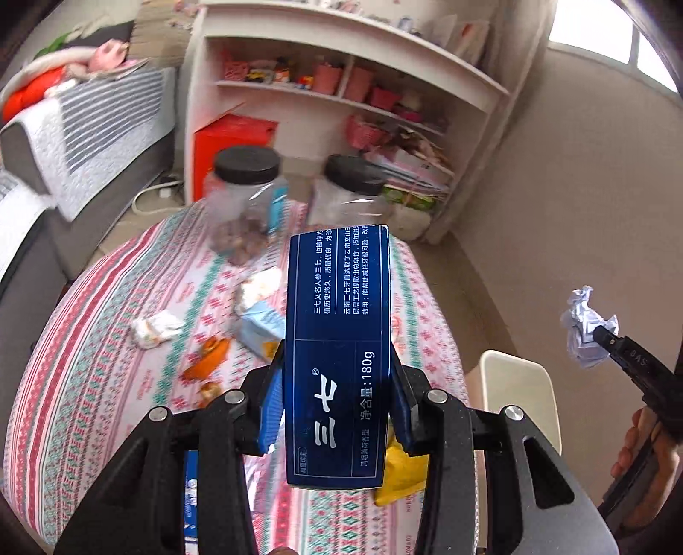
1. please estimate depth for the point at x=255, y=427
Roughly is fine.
The depth is 0.07 m.
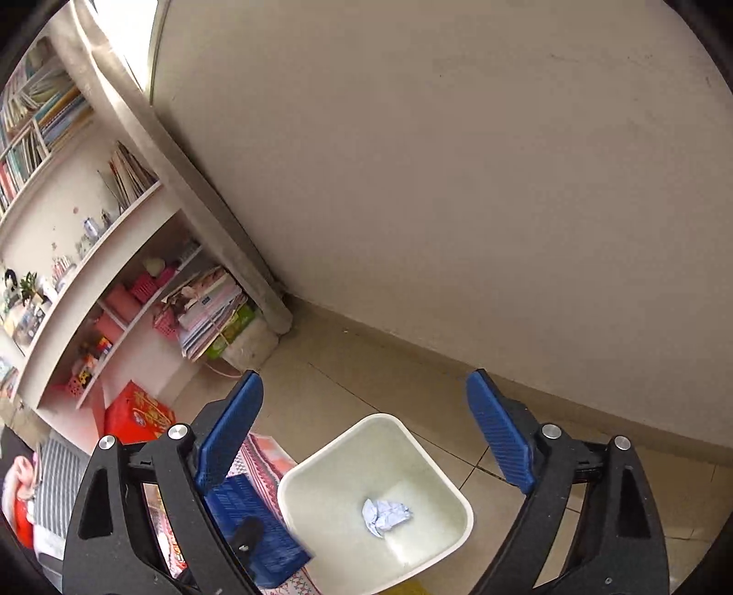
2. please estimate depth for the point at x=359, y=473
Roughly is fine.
The depth is 0.40 m.
